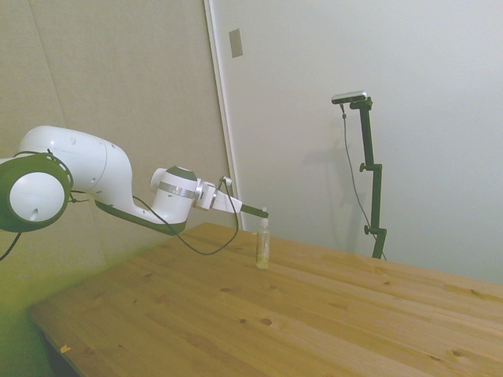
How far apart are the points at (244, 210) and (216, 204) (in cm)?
11.4
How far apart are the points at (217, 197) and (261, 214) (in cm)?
16.9
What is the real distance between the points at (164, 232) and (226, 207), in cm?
17.2
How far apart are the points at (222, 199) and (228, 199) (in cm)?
1.5
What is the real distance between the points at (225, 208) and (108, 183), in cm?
32.0
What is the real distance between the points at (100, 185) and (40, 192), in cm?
16.0
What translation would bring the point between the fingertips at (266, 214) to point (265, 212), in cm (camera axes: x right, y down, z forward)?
-0.3, -0.8, -1.0
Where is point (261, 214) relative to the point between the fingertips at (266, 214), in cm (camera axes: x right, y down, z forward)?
-1.5, -0.1, -1.3
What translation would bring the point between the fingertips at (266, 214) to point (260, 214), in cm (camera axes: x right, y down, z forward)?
-1.7, -0.1, -1.4
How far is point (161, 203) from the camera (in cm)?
77.5
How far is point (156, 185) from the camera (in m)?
0.845
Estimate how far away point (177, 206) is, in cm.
77.6
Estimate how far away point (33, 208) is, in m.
0.424
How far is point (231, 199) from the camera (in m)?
0.833
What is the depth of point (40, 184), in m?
0.429
